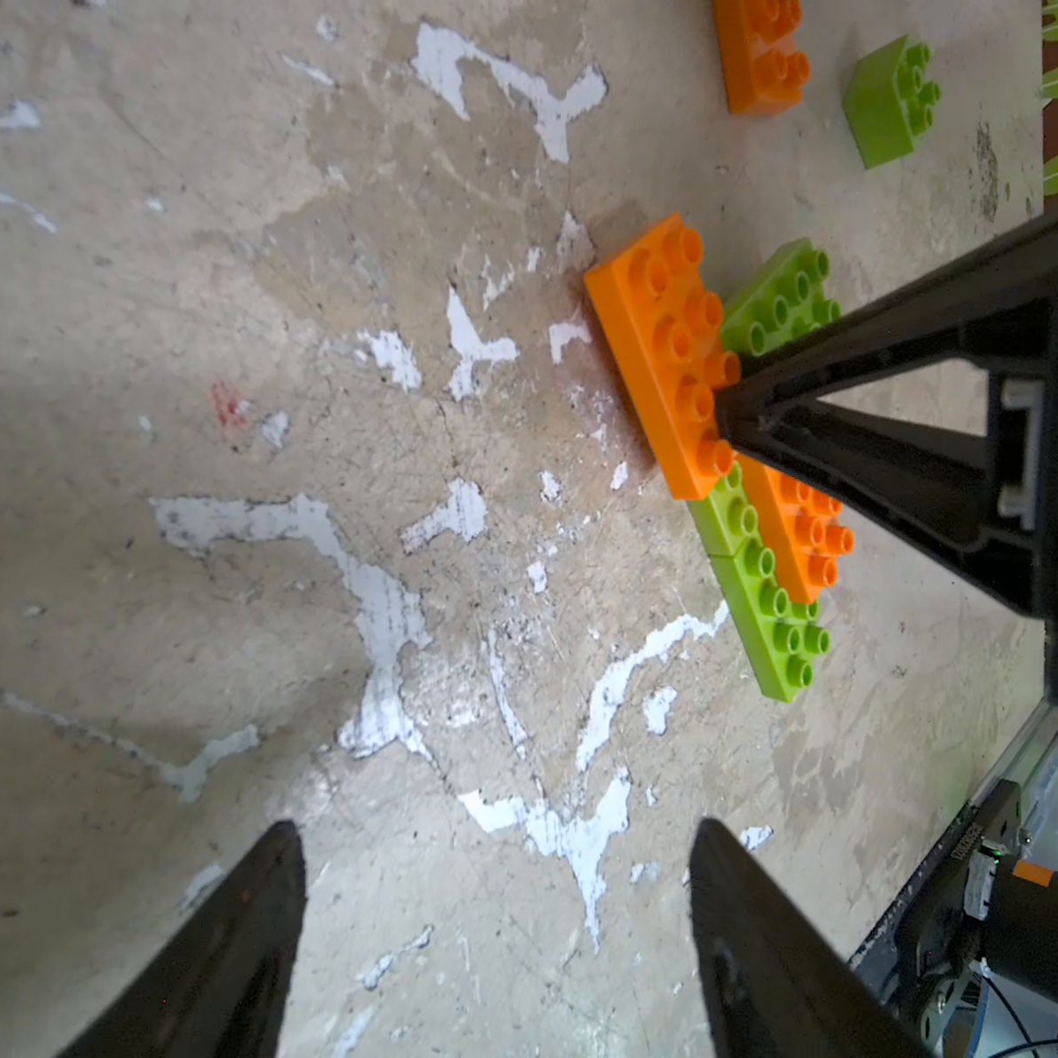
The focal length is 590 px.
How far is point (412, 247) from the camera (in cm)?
12.7
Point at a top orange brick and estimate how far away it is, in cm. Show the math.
Position in the image: (660, 314)
Edges: (635, 241), (725, 474)
Apparent span = √((725 − 635)² + (474 − 241)²) = 250 px
Physical span ≈ 6.2 cm
Distance from the camera = focal length × physical span / apparent span = 590 × 6.2 / 250 = 14.6 cm
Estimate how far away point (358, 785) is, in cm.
12.2
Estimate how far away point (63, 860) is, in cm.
9.2
